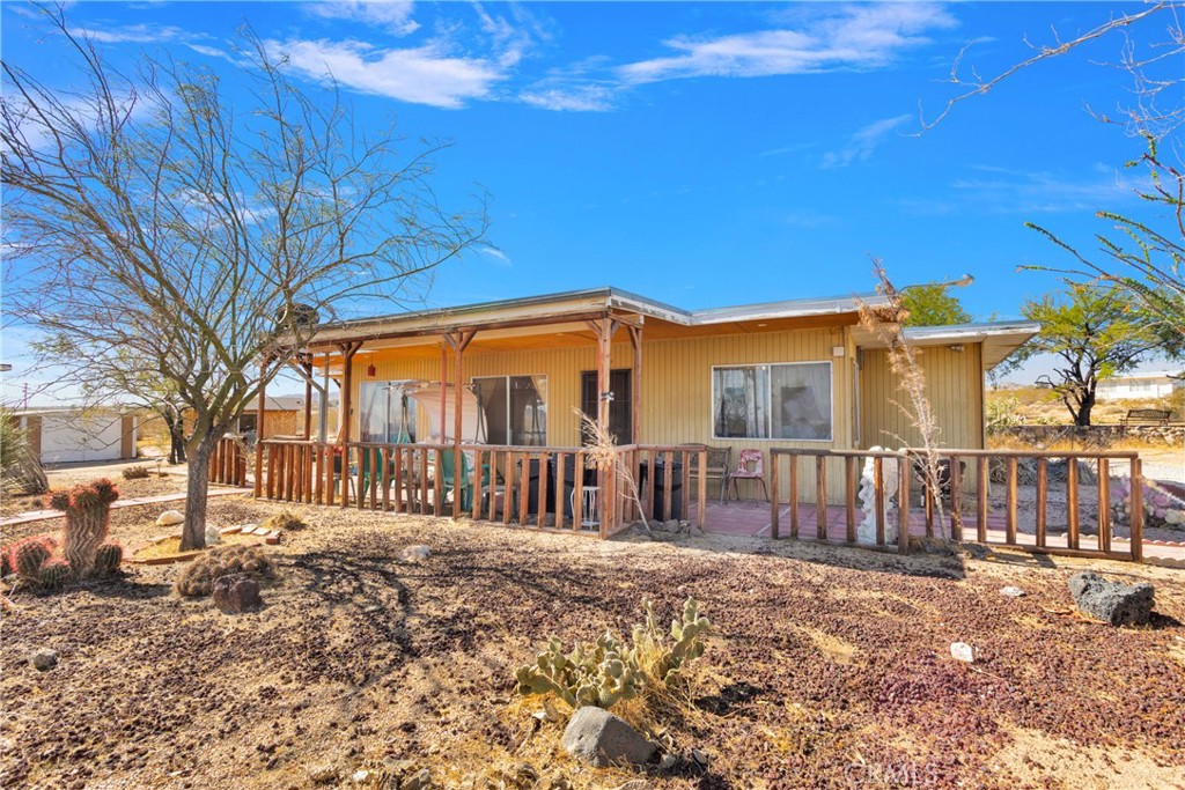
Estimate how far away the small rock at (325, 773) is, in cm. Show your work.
Endpoints: (306, 778), (339, 772)
Physical size ~ 12.0 cm
Size in pixels = sqrt((339 - 306)**2 + (778 - 772)**2) = 34 px
Focal length ~ 580 px
Distance = focal length * physical size / size in pixels = 580 * 12.0 / 34 = 204.7 cm
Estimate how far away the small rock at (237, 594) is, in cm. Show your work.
Endpoints: (212, 595), (261, 595)
Physical size ~ 31.9 cm
Size in pixels = 261 - 212 = 49 px
Distance = focal length * physical size / size in pixels = 580 * 31.9 / 49 = 377.6 cm
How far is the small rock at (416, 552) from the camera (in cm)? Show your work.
Endpoints: (398, 554), (431, 553)
Physical size ~ 28.8 cm
Size in pixels = sqrt((431 - 398)**2 + (554 - 553)**2) = 33 px
Distance = focal length * physical size / size in pixels = 580 * 28.8 / 33 = 506.2 cm
